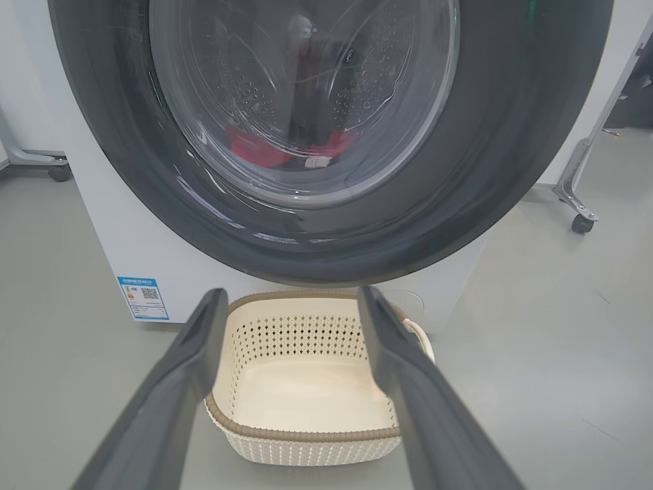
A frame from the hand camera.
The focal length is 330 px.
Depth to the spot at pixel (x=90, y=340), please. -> 57.3 cm
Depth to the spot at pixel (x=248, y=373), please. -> 54.8 cm
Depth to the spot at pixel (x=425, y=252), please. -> 39.0 cm
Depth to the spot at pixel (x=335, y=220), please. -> 42.9 cm
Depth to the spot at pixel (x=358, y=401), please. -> 54.4 cm
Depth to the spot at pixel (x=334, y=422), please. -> 50.9 cm
